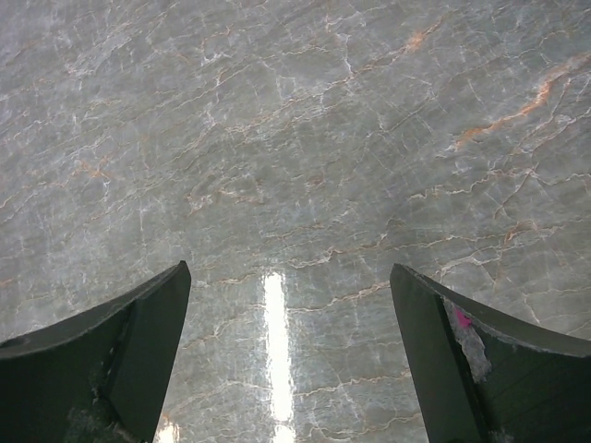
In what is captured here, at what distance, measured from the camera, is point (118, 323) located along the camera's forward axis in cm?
9.0

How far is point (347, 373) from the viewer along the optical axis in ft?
0.986

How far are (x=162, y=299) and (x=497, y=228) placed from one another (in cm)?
26.1

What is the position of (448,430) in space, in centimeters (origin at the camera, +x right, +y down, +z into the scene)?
(4.2, 5.6, 9.7)

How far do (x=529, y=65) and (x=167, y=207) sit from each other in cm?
35.2

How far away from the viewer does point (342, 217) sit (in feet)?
1.047

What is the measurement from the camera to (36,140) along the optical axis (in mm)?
447

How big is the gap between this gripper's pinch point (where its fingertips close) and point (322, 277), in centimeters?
17.3

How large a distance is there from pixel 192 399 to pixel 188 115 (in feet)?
0.933

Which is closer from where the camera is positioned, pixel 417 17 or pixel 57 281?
pixel 417 17

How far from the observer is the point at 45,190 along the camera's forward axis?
0.431m

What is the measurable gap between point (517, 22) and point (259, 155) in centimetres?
24.8

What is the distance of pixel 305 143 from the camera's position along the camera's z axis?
0.339 metres

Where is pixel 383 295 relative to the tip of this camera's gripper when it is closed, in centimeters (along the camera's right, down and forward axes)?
(7.7, 4.0, 15.1)

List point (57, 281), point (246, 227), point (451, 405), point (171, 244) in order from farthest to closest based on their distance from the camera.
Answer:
point (57, 281)
point (171, 244)
point (246, 227)
point (451, 405)

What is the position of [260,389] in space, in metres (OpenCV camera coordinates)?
(-0.029, 0.150, 0.321)

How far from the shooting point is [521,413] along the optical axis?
2.61 inches

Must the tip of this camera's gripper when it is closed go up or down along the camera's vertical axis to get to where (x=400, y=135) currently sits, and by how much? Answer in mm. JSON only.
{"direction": "up", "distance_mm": 97}

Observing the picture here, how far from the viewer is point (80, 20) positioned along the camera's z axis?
1.477 ft

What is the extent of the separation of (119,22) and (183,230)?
0.902ft

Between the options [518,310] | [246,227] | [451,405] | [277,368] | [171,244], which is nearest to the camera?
[451,405]

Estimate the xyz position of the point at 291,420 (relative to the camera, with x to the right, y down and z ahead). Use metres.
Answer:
(-0.002, 0.171, 0.309)

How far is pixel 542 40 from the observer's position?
0.289 meters

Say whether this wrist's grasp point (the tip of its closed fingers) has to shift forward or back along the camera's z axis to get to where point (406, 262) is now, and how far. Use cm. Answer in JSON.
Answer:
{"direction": "forward", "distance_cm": 14.9}

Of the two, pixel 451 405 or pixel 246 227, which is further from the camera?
pixel 246 227

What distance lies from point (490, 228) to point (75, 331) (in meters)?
0.288
